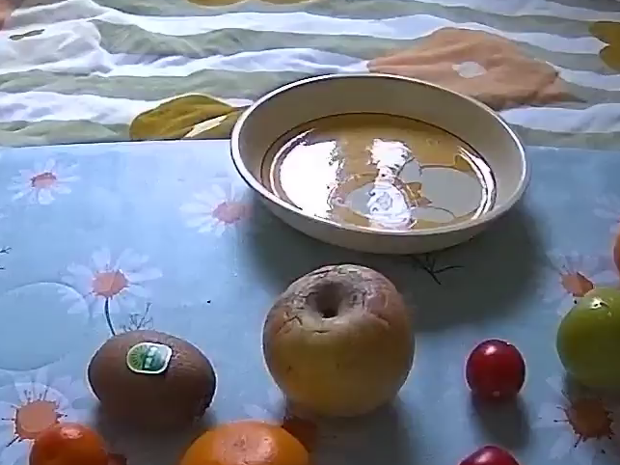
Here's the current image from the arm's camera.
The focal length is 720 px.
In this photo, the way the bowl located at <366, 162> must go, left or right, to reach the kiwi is left.
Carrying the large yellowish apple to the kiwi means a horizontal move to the left in the frame.
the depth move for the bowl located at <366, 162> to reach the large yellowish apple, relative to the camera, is closer
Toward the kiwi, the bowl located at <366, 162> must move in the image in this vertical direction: down.
